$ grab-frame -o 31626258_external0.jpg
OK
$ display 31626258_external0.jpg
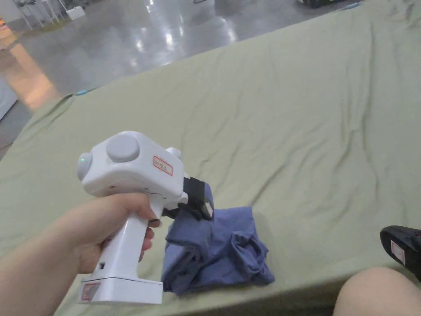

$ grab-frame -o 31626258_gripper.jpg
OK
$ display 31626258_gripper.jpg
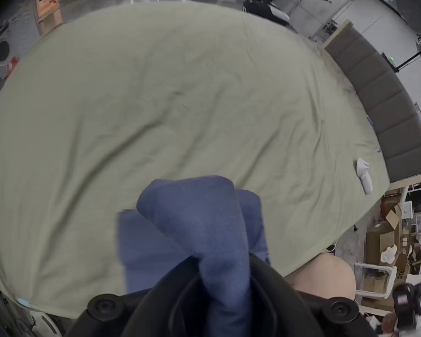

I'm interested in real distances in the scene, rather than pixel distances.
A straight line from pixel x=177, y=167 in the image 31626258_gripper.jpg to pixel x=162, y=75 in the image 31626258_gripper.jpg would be 21.1 cm long.
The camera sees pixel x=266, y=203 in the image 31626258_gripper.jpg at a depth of 25.6 cm.
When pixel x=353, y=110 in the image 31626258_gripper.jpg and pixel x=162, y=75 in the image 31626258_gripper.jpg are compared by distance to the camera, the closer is pixel x=162, y=75 in the image 31626258_gripper.jpg.
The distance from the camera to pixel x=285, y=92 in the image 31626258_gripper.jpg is 37.6 cm.
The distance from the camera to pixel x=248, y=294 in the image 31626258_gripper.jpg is 6.1 cm.
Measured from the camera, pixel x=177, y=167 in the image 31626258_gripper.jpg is 23.7 cm away.
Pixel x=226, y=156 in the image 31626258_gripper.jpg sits 26.3 cm from the camera.
